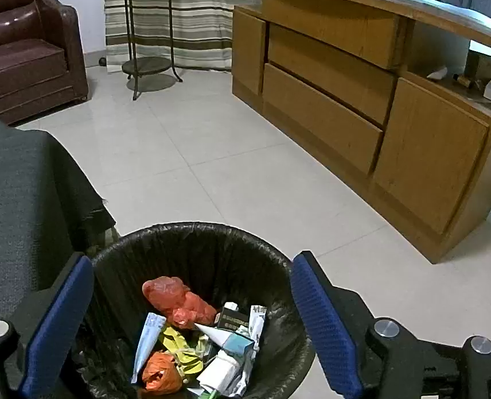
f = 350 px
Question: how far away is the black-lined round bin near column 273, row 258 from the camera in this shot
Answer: Around 0.37 m

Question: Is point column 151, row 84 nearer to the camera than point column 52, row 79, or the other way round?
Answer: Point column 52, row 79

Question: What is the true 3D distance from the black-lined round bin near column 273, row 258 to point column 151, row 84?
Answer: Around 1.67 m

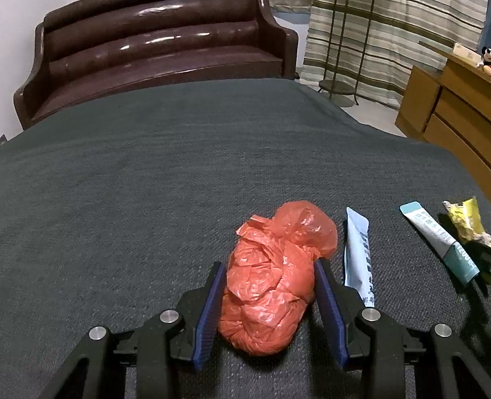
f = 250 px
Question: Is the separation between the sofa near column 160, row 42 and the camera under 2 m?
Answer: Yes

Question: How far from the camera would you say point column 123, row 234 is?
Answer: Around 0.17 m

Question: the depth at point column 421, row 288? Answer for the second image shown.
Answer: Around 0.13 m

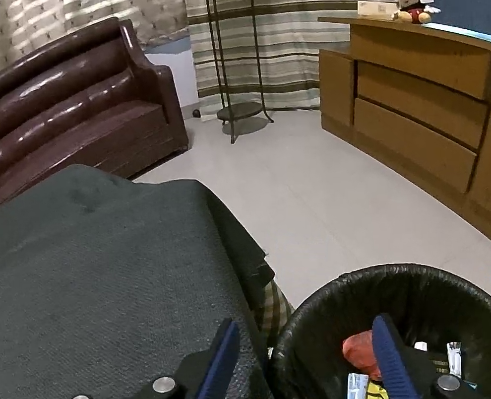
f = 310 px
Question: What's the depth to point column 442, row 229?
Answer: Around 0.89 m

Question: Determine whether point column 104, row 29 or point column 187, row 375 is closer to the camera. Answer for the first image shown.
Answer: Point column 187, row 375

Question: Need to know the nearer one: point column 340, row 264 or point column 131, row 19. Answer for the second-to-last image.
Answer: Point column 340, row 264

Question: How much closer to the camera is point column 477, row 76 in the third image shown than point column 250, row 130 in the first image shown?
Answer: 0.86 m

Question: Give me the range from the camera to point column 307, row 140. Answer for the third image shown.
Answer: Around 1.58 m

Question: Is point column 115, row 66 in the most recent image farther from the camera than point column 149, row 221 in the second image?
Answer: Yes

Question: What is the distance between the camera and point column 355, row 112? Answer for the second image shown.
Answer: Around 1.57 m

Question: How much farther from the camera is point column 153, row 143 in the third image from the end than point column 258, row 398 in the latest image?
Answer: 1.28 m

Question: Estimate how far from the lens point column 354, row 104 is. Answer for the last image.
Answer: Around 1.30 m

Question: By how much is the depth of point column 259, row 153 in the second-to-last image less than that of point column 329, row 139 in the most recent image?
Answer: 1.30 m

